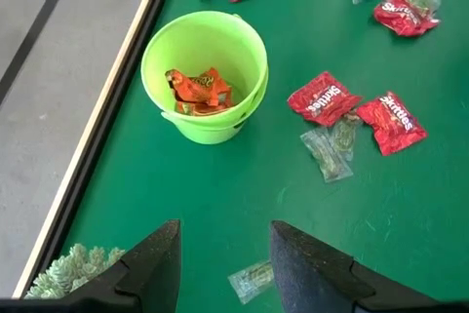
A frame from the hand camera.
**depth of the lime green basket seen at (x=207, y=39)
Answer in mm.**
The lime green basket seen at (x=207, y=39) has a depth from the camera of 418 millimetres.

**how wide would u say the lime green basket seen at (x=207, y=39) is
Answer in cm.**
The breadth of the lime green basket seen at (x=207, y=39) is about 15.3 centimetres.

